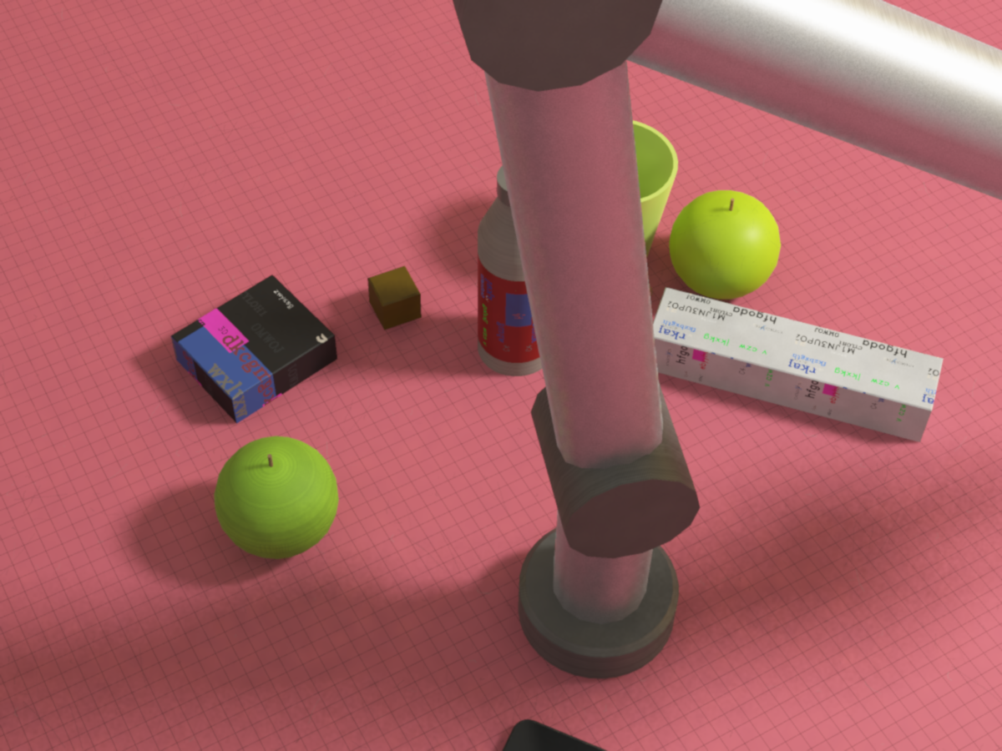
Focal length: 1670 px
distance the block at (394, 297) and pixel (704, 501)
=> Approx. 25.4cm.
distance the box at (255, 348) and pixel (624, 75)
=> Approx. 51.8cm.
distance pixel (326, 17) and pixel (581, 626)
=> Approx. 61.3cm.
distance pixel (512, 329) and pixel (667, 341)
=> Approx. 10.5cm.
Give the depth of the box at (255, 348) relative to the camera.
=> Approx. 111.7cm.
